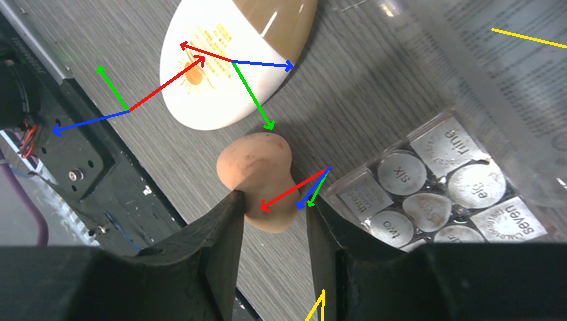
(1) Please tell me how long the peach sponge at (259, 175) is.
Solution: 2.1 inches
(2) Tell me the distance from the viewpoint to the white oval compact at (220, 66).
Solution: 5.2 inches
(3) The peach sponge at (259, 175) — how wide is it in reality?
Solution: 1.2 inches
